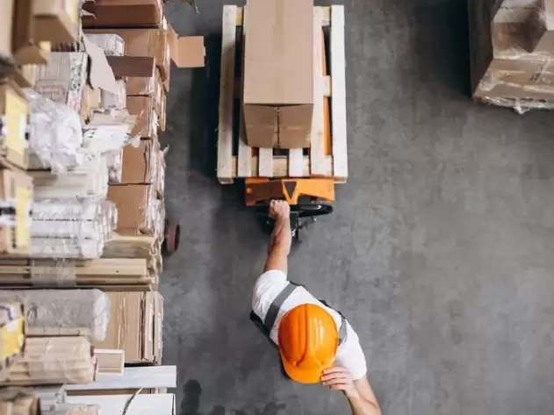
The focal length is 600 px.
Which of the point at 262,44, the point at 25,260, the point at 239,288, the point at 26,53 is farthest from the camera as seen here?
the point at 239,288

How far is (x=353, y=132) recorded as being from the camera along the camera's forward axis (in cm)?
397

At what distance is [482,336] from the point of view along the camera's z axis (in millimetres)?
3674

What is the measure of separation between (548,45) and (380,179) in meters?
1.25

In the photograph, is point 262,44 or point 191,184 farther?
point 191,184

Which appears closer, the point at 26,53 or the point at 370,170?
the point at 26,53

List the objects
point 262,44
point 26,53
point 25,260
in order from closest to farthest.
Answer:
point 26,53, point 25,260, point 262,44

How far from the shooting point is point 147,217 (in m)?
3.10

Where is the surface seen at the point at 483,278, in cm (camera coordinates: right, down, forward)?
(130, 45, 375)

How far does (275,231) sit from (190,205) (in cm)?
70

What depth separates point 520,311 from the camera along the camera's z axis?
146 inches

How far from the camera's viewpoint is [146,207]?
3.11 m

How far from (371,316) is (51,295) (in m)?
1.97

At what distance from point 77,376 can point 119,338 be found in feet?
2.75

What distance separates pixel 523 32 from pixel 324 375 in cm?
229

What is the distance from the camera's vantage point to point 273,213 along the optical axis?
3.55 m

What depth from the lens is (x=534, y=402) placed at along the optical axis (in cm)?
359

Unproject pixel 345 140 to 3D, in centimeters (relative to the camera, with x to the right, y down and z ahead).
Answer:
(43, -42, 375)

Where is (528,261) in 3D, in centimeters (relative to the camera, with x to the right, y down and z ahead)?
(159, 34, 377)

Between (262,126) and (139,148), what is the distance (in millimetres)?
694

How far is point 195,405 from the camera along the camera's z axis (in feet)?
11.8

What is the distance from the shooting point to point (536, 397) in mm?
3596

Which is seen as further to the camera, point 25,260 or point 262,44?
point 262,44
